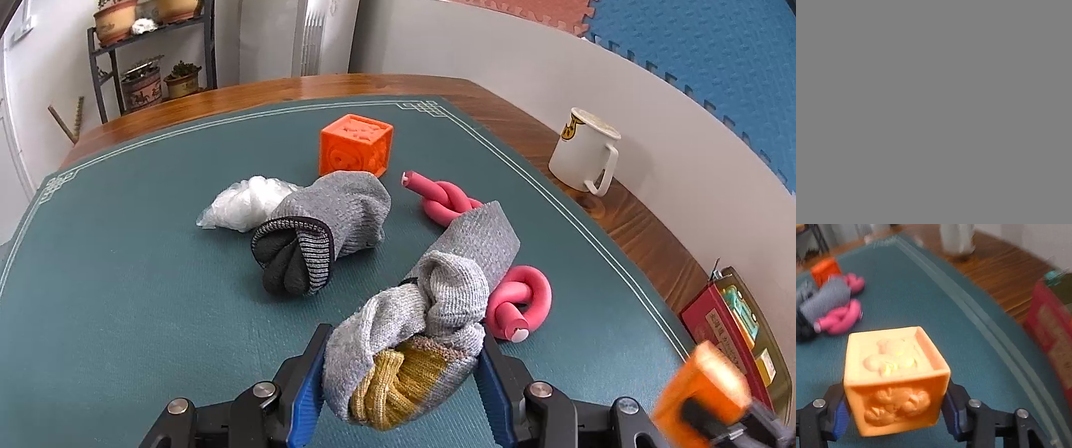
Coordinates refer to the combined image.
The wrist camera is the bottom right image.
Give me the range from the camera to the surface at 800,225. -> 88.2 cm.
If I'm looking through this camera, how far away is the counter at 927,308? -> 24.1 cm.
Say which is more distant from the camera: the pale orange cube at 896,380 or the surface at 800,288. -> The surface at 800,288.
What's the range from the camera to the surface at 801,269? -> 51.7 cm.
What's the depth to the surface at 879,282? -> 31.0 cm.
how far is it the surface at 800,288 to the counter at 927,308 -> 25.3 cm.
